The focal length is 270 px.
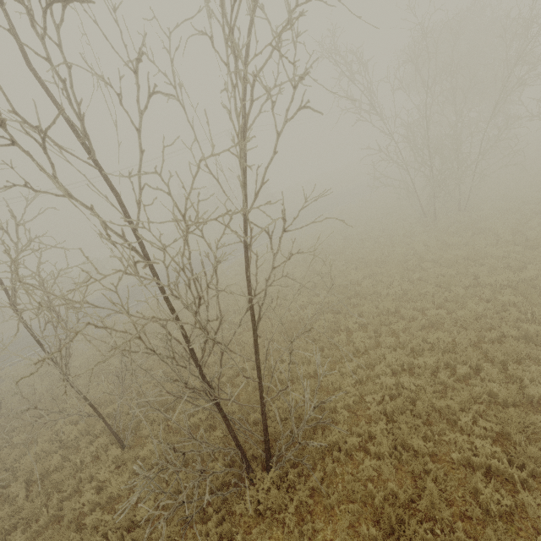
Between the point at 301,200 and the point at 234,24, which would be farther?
the point at 301,200

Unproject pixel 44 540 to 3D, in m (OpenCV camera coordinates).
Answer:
(-5.72, 6.84, 6.85)

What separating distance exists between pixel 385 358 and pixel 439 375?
68.1 inches

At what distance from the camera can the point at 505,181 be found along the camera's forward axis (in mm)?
20938

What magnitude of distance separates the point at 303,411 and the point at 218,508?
3223mm

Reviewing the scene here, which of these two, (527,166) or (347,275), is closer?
(347,275)

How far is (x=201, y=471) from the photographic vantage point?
192 inches

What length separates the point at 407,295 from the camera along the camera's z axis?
11422mm

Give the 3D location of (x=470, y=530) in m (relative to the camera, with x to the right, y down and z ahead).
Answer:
(3.51, 4.57, 4.75)

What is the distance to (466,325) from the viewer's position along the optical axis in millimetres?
9273

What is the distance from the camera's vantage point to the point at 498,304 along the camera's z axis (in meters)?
9.51

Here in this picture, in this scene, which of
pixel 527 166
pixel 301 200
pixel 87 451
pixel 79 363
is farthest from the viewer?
pixel 301 200

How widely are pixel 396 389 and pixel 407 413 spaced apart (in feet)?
3.20

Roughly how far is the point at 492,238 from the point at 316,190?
32056 mm

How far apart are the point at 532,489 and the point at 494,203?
1894cm

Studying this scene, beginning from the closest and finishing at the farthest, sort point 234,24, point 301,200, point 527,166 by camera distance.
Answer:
1. point 234,24
2. point 527,166
3. point 301,200

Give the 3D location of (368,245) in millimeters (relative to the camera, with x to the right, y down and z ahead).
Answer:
(6240, -1580, 17141)

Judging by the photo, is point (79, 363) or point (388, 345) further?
point (79, 363)

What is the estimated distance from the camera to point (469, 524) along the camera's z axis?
5.09 meters

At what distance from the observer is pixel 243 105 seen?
5191 millimetres

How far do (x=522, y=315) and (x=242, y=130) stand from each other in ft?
33.8

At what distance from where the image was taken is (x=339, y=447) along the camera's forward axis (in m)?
6.90
